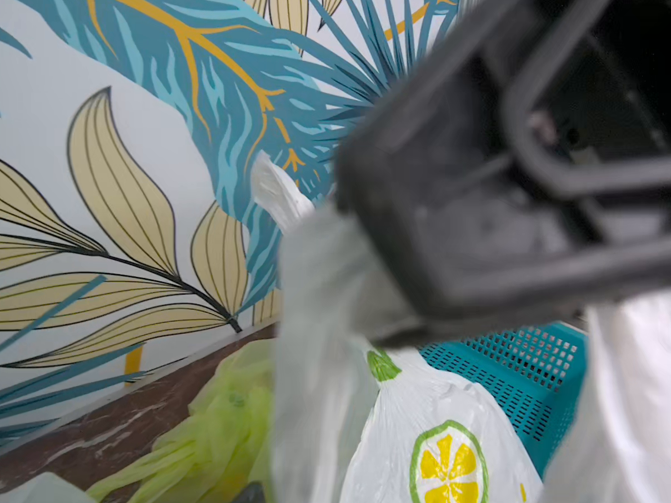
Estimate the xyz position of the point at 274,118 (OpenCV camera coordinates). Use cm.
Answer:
(-8.2, -18.1, 59.5)

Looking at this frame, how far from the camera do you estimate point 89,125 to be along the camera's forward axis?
0.467m

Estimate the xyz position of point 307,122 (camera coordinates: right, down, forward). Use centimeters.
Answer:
(-3.7, -19.0, 63.3)

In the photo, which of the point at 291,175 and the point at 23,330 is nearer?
the point at 23,330

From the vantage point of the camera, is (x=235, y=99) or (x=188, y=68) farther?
(x=235, y=99)

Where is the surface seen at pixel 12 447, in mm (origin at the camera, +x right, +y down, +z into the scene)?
(-365, 216, 500)

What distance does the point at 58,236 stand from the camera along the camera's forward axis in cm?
48.0

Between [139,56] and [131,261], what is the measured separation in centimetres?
22.5

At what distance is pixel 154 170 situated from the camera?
51.7 cm

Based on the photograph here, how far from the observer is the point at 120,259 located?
52.6 centimetres

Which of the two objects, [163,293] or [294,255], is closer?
[294,255]

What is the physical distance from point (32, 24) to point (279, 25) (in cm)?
26.0

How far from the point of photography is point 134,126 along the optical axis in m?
0.492

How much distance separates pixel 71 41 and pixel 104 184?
132 millimetres

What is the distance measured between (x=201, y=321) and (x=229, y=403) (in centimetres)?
29.4

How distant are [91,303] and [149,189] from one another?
0.149 metres

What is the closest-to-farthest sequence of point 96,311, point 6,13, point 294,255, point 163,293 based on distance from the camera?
point 294,255 < point 6,13 < point 96,311 < point 163,293

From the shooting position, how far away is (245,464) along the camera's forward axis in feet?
1.091

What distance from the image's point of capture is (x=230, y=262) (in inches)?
24.66

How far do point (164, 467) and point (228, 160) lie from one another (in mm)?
371

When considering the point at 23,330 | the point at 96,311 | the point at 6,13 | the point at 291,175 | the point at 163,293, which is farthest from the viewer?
the point at 291,175

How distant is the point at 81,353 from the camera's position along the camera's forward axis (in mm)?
533

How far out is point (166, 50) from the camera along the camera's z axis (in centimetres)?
48.7
